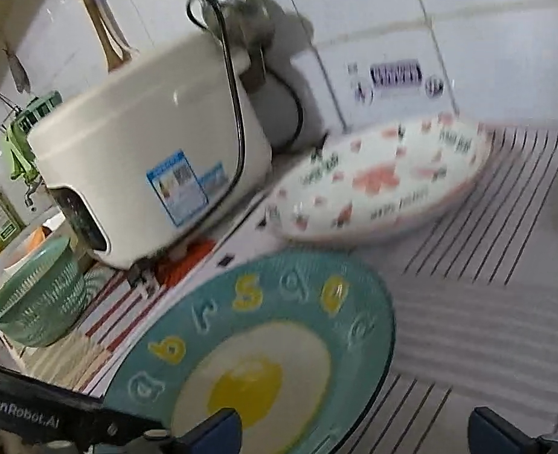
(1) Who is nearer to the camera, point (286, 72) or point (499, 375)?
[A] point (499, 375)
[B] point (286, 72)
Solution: [A] point (499, 375)
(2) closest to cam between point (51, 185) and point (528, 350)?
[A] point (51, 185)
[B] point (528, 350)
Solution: [B] point (528, 350)
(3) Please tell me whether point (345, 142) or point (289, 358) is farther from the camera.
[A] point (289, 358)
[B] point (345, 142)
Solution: [B] point (345, 142)
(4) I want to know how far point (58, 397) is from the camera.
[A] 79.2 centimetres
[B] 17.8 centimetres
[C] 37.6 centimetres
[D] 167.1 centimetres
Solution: [B] 17.8 centimetres
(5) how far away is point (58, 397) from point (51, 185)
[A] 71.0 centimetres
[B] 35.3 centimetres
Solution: [B] 35.3 centimetres
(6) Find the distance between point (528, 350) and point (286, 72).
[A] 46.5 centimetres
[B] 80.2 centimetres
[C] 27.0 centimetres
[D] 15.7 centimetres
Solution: [A] 46.5 centimetres
